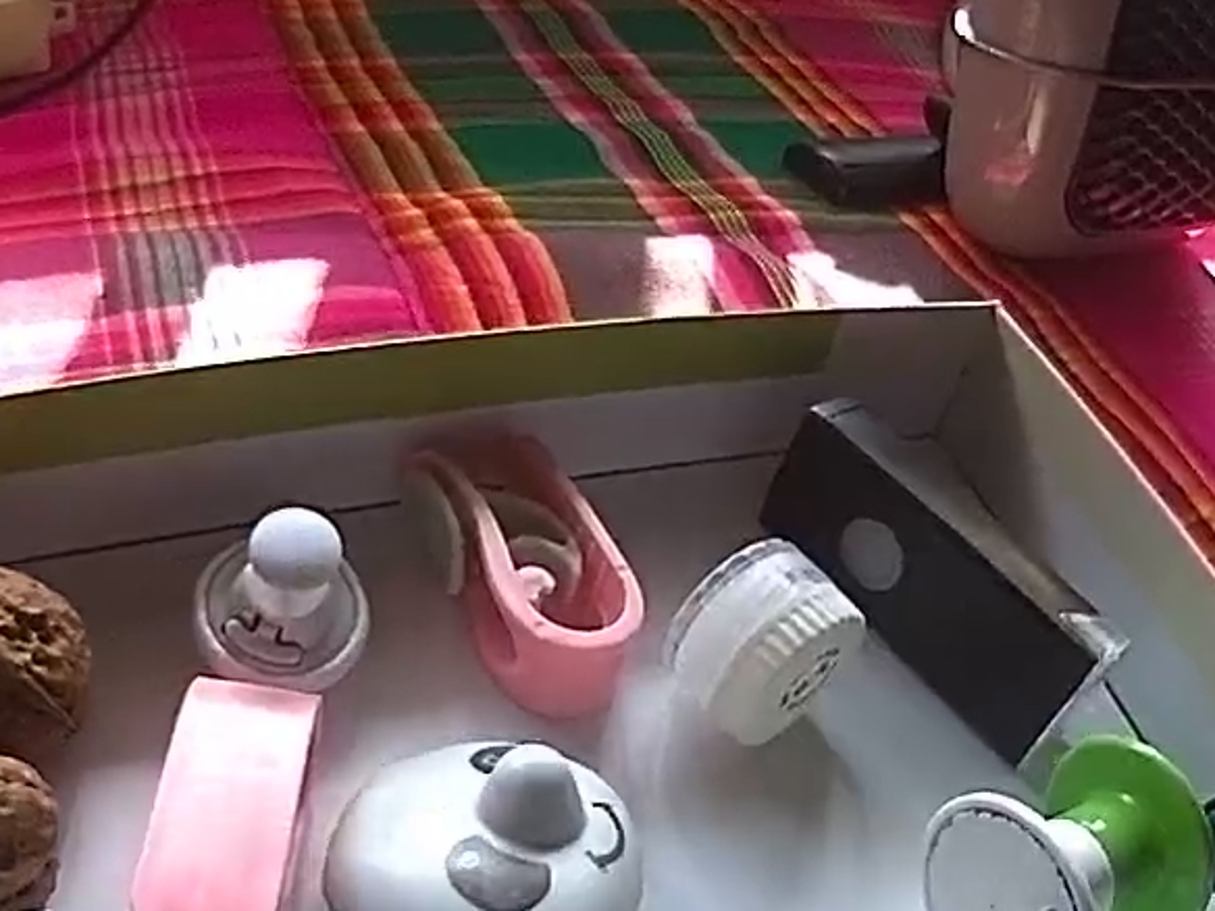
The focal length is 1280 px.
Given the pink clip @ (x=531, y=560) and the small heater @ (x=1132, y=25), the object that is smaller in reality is the pink clip.
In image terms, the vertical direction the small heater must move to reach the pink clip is down.
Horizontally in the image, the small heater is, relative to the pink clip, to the right.
